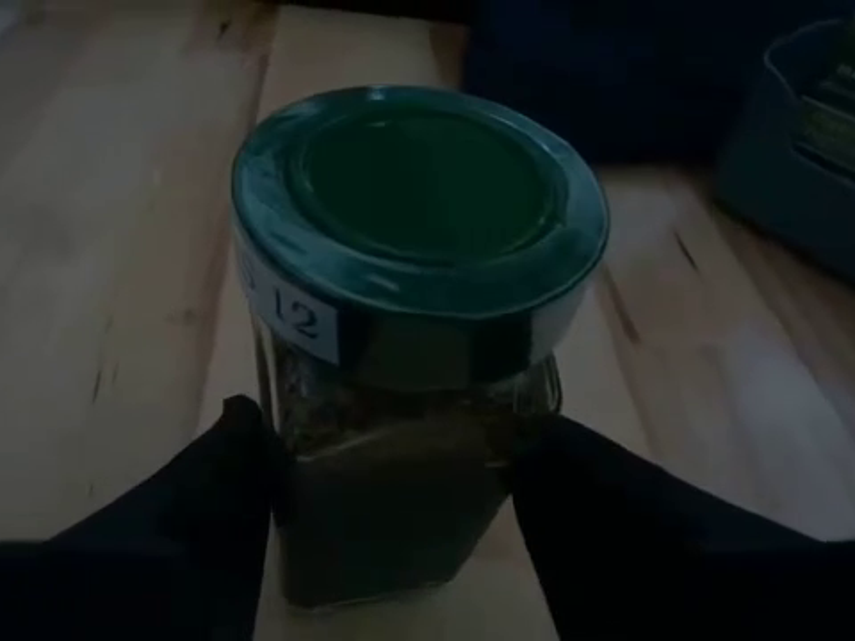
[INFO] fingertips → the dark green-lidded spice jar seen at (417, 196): 5.1 centimetres.
